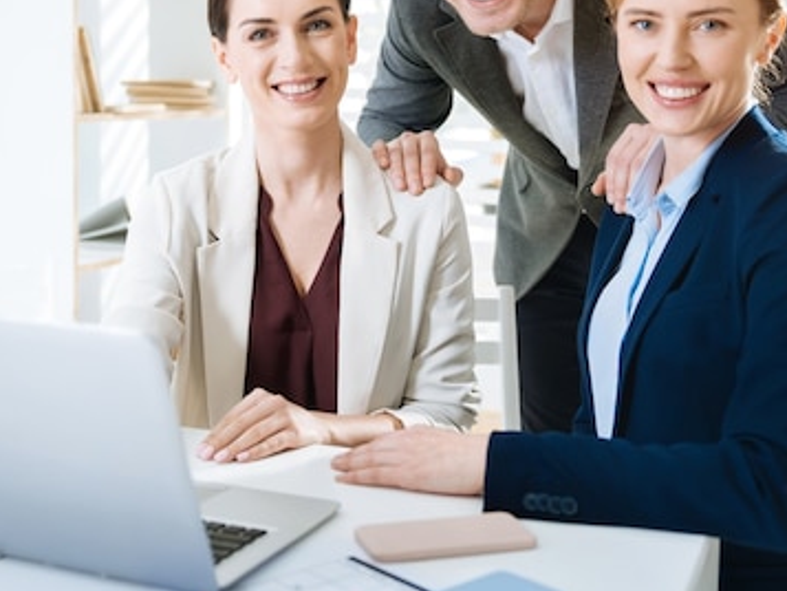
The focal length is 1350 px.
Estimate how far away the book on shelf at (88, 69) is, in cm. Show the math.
Edge pixels: (85, 28), (92, 114)
Real size ≈ 21.9 cm
Size in the image = √((92 − 85)² + (114 − 28)²) = 86 px
Depth = focal length × real size / size in the image = 1350 × 21.9 / 86 = 343.8 cm
